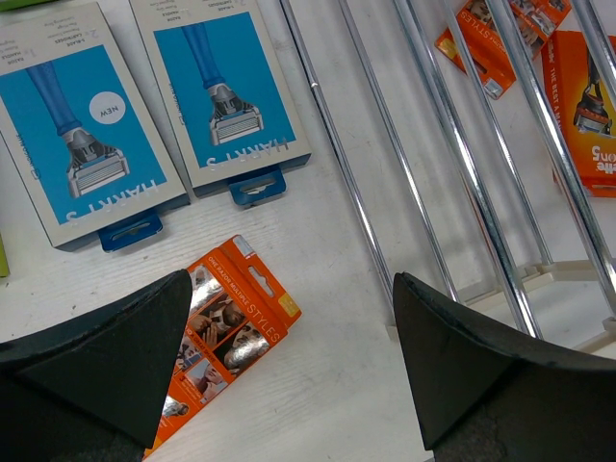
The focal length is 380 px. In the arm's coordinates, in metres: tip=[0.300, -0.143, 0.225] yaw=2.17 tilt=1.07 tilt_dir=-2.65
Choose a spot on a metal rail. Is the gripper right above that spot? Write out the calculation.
Metal rail: pixel (353, 31)
Going straight down, the gripper lands at: (260, 291)
Gap right in the image: about 0.089 m
Gap up in the image: about 0.272 m
Image right, in the arm's axes = (cos(yaw), sin(yaw)) = (cos(2.17), sin(2.17)) = (-0.564, 0.826)
Image up, in the arm's axes = (-sin(yaw), cos(yaw)) = (-0.826, -0.564)
Move = gap right * image right + gap up * image up = 0.089 * (-0.564, 0.826) + 0.272 * (-0.826, -0.564) = (-0.275, -0.080) m
New position = tip + move = (0.300, -0.143) + (-0.275, -0.080) = (0.025, -0.223) m
Distance to move = sqrt((-0.275)^2 + (-0.080)^2) = 0.286 m
Lined up (within 0.02 m)? 0.286 >= 0.02, so no
